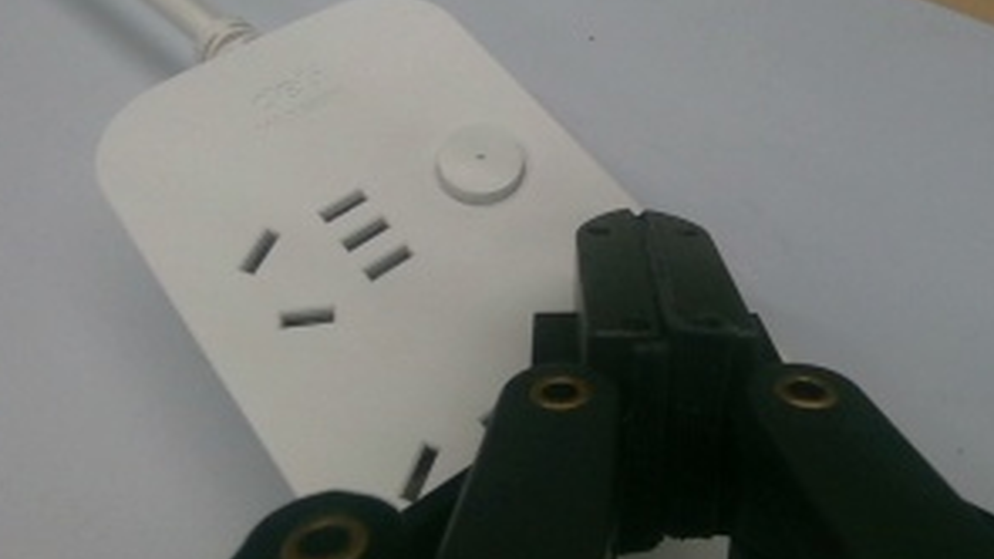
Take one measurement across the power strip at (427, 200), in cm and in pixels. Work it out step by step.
Actual size ≈ 6.5 cm
Endpoints: (204, 346), (552, 120)
Apparent size = √((552 - 204)² + (346 - 120)²) = 415 px
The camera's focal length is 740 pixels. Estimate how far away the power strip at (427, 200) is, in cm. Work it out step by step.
Distance from the camera = focal length · actual size / apparent size = 740 · 6.5 / 415 = 11.6 cm
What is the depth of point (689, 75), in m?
0.180
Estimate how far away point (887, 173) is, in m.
0.173
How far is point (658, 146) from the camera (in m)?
0.168
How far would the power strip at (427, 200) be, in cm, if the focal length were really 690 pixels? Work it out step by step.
Distance from the camera = focal length · actual size / apparent size = 690 · 6.5 / 415 = 10.8 cm
